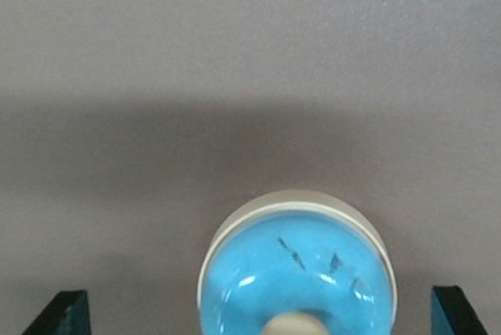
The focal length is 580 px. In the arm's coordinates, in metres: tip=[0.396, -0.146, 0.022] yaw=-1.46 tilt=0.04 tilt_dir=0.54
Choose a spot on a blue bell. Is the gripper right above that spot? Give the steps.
Blue bell: at (296, 322)
Going straight down, the gripper lands at: (260, 299)
Gap right in the picture ≈ 0.010 m
Gap up in the picture ≈ -0.002 m
Picture right, in the arm's axes = (cos(yaw), sin(yaw)) = (cos(-1.46), sin(-1.46)) = (0.111, -0.994)
Picture up, in the arm's axes = (-sin(yaw), cos(yaw)) = (0.994, 0.111)
Move = gap right * picture right + gap up * picture up = 0.010 * (0.111, -0.994) + (-0.002) * (0.994, 0.111) = (-0.001, -0.010) m
Target = tip + move = (0.396, -0.146) + (-0.001, -0.010) = (0.395, -0.156) m
Distance to move = sqrt((-0.001)^2 + (-0.010)^2) = 0.010 m
Lined up (within 0.02 m)? 0.010 < 0.02, so yes
